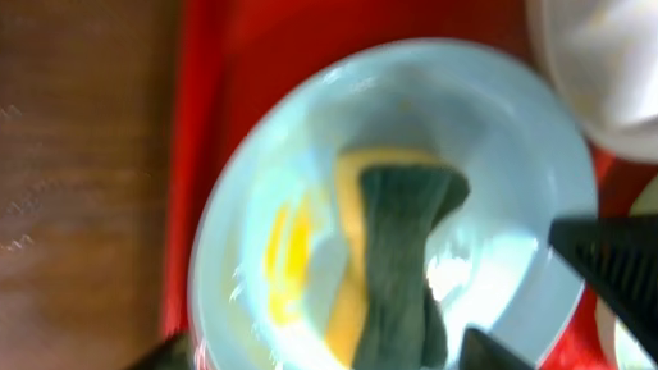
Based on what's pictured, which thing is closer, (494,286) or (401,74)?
(401,74)

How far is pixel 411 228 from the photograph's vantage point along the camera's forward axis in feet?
0.54

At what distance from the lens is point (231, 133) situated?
16.3cm

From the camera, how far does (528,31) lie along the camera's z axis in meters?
0.19

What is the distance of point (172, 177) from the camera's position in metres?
0.16

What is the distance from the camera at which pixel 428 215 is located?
0.540 feet

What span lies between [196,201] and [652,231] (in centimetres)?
18.6

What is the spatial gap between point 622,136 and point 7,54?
0.877 feet

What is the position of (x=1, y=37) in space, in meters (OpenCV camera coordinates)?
(-0.108, -0.049, 0.139)

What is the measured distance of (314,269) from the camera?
0.18 m

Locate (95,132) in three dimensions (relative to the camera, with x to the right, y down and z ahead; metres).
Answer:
(-0.085, -0.019, 0.152)

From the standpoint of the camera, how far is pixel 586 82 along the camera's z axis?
20.0cm

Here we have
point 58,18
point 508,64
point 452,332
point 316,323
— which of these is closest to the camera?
point 58,18

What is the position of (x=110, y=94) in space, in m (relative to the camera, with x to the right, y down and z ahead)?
(-0.079, -0.033, 0.151)

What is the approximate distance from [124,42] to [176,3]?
23 millimetres

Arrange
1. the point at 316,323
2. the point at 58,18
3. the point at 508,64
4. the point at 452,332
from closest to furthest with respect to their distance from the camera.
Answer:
the point at 58,18, the point at 508,64, the point at 316,323, the point at 452,332

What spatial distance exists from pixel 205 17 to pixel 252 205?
0.07m

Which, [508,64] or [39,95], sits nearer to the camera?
[39,95]

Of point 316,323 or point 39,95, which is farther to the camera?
point 316,323

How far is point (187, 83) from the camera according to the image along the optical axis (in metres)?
0.16

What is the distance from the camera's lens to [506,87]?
0.18 m

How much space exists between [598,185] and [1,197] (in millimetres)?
273

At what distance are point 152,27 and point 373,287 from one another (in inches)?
4.99
